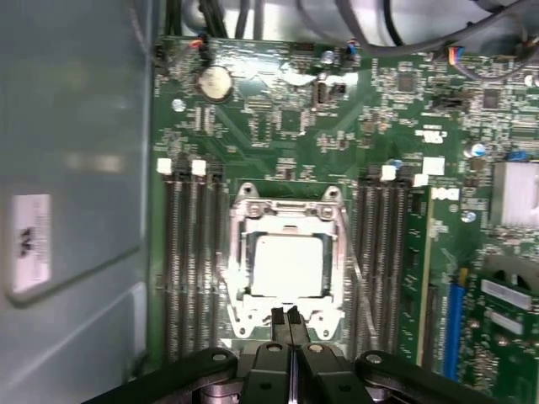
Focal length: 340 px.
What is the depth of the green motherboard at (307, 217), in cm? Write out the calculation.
Physical size ≈ 25.0 cm
Edge pixels: (150, 212), (532, 226)
Size in the image = √((532 − 150)² + (226 − 212)²) = 382 px
Depth = focal length × physical size ÷ size in the image = 340 × 25.0 ÷ 382 = 22.3 cm
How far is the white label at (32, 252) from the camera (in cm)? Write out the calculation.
Physical size ≈ 3.0 cm
Edge pixels: (32, 195), (32, 287)
Size in the image = 287 − 195 = 92 px
Depth = focal length × physical size ÷ size in the image = 340 × 3.0 ÷ 92 = 11.1 cm
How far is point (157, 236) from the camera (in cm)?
21.5
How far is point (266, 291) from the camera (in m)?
0.214
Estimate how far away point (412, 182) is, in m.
0.206
